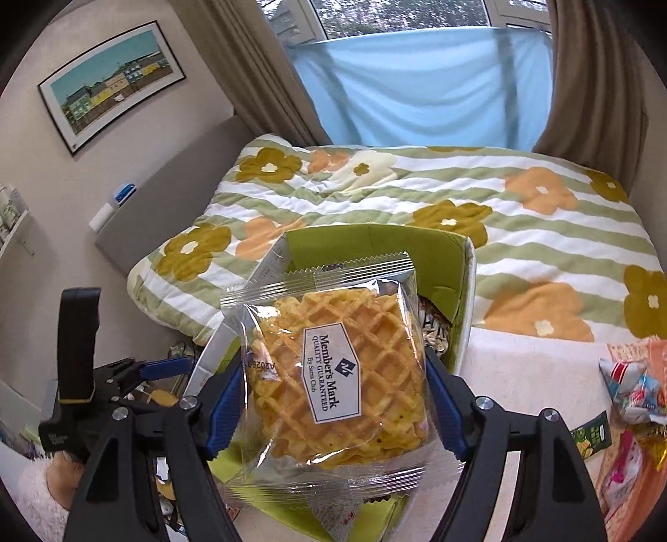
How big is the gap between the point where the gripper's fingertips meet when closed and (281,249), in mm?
261

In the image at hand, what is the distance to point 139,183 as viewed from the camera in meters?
0.912

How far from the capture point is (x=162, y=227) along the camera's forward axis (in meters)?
1.042

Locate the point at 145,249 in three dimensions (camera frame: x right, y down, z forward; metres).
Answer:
(-0.889, -0.164, 0.977)

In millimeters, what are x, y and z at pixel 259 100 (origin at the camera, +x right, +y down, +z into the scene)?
(-419, -1055, 1159)

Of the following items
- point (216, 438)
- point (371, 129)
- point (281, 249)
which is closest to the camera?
point (216, 438)

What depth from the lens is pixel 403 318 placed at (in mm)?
107

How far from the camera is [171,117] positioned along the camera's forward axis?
961 mm

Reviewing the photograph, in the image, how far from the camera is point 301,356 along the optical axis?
102mm

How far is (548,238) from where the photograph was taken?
52.6 cm

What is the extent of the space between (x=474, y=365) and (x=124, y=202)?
1.363 metres

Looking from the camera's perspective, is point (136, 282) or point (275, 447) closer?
point (275, 447)

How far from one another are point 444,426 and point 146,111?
1.562 m

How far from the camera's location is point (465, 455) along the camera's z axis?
63 mm

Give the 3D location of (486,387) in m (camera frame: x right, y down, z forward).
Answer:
(0.188, 0.126, 0.256)

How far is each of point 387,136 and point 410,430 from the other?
4.968ft

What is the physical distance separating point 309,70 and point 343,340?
1585 millimetres

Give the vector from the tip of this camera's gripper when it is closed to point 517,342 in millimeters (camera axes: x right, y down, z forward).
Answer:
(246, 41, 145)

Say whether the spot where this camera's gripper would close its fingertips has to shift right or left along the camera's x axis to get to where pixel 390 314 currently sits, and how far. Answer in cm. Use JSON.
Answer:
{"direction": "right", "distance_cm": 2.3}

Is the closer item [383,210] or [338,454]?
[338,454]

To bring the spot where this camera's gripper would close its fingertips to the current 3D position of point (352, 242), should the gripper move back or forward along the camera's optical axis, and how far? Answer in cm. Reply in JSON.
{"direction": "forward", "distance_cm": 20.7}

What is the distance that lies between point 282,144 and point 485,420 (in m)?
1.448

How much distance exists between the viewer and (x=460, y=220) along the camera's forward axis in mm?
683

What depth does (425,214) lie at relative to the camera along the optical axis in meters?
0.750

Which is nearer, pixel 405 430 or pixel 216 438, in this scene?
pixel 216 438

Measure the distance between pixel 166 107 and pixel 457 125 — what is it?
155.8cm

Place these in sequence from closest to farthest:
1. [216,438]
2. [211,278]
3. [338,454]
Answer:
[216,438] → [338,454] → [211,278]
